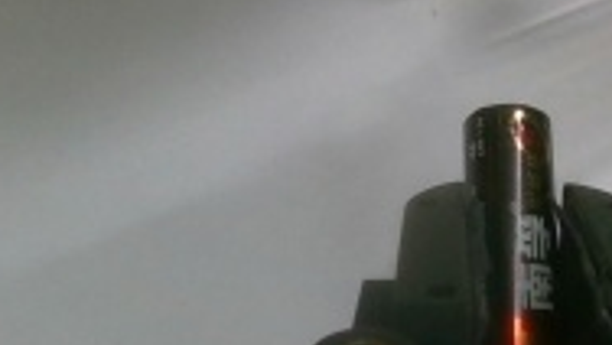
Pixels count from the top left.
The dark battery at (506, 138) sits 8.9 centimetres from the camera.
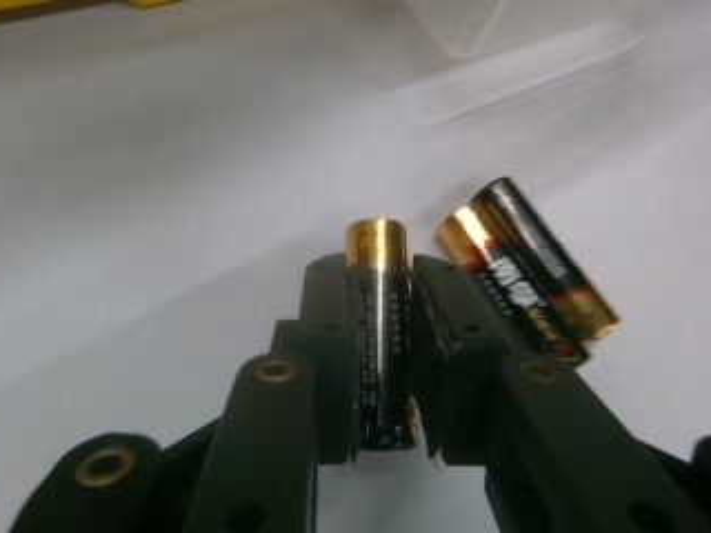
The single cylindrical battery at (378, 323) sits 9.1 centimetres from the camera.
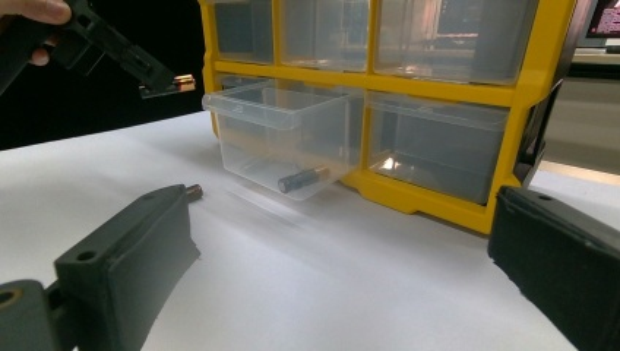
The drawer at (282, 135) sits 25.4 centimetres from the camera.
